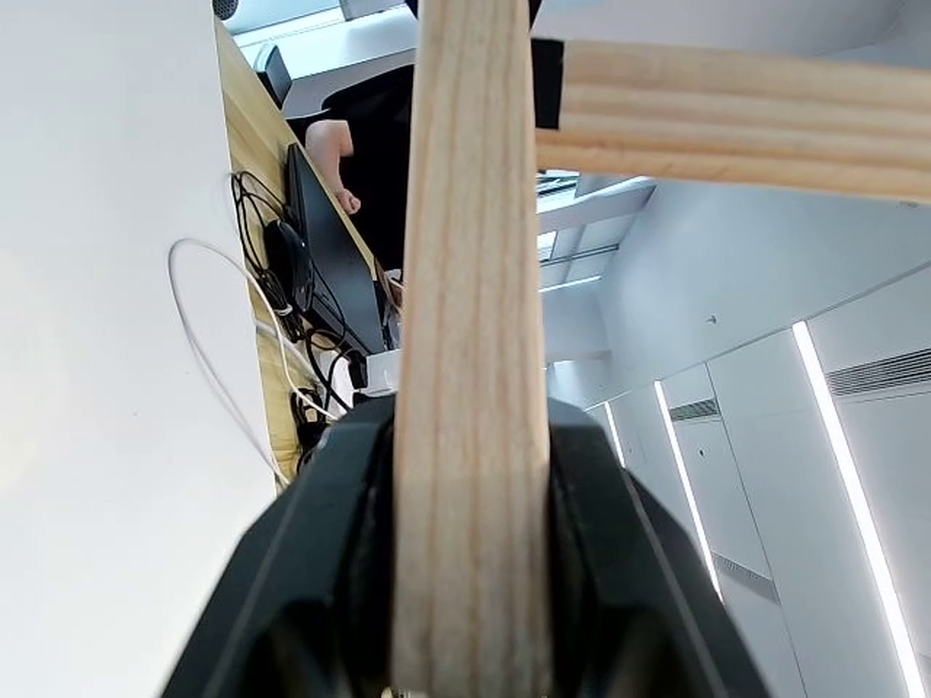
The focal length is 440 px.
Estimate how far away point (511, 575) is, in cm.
6.7
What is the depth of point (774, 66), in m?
0.119
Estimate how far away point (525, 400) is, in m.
0.073
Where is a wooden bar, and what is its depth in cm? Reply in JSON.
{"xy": [470, 444], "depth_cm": 7.1}
